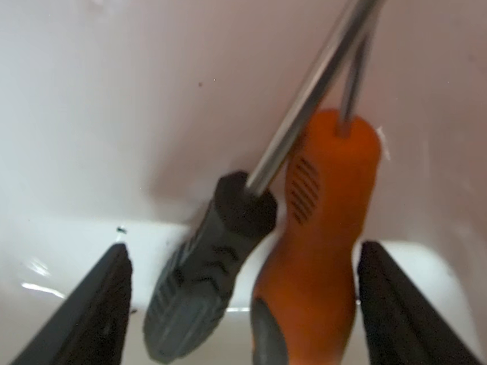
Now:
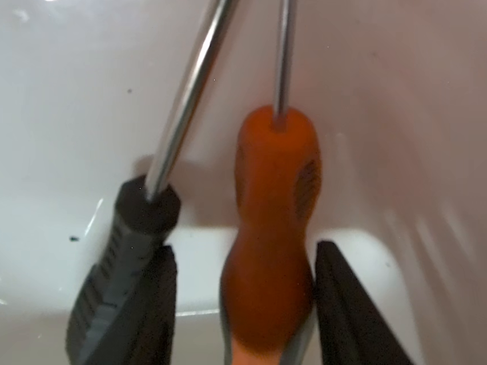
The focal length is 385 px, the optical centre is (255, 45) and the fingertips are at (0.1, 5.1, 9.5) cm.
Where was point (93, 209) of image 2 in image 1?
[144, 202]
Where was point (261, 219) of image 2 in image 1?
[321, 226]
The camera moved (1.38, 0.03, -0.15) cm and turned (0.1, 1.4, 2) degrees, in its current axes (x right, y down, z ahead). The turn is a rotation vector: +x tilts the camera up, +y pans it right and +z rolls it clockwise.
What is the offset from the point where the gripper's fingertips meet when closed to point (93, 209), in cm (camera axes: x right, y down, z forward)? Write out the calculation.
In image 1: (144, 202)
Lens distortion: small
Without the rotation = (144, 202) rotated by (-0.1, -1.4, -2) degrees = (139, 208)
Disparity in x = 139 − 93 = 46 px
Pixels from centre = 139 − 255 = -116 px
Depth = (focal length × move right − pixels from centre × move ahead) ÷ disparity = (385 × 1.38 − (-116) × (-0.15)) ÷ 46 = (531.3 − 17.4) ÷ 46 = 513.9 ÷ 46 = 11.2 cm
Right of the camera ≈ -4.7 cm
Down from the camera ≈ 4.5 cm
From the fingertips = (right, down, depth) − fingertips = (-4.7, 4.5, 11.2) − (0.1, 5.1, 9.5) = (-4.8, -0.6, 1.7) cm
Between the fingers? no
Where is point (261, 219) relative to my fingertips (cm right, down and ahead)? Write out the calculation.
In image 1: (321, 226)
Lens distortion: small
Without the rotation = (321, 226) rotated by (-0.1, -1.4, -2) degrees = (318, 224)
Disparity in x = 318 − 261 = 57 px
Pixels from centre = 318 − 255 = 63 px
Depth = (focal length × move right − pixels from centre × move ahead) ÷ disparity = (385 × 1.38 − 63 × (-0.15)) ÷ 57 = (531.3 − (-9.45)) ÷ 57 = 540.75 ÷ 57 = 9.5 cm
Right of the camera ≈ 0.2 cm
Down from the camera ≈ 4.0 cm
From the fingertips = (right, down, depth) − fingertips = (0.2, 4.0, 9.5) − (0.1, 5.1, 9.5) = (0.1, -1.1, 0.0) cm
Between the fingers? yes
